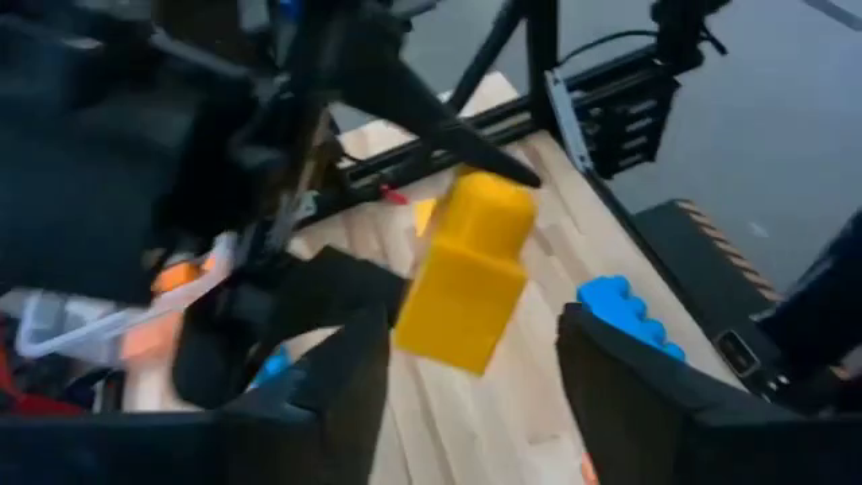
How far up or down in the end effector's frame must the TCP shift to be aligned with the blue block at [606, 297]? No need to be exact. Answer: You'd move 0.17 meters down.
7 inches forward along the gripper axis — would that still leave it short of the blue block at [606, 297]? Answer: yes
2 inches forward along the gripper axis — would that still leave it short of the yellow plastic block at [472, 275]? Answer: no
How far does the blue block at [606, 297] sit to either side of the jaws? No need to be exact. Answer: Around 0.19 meters to the right.
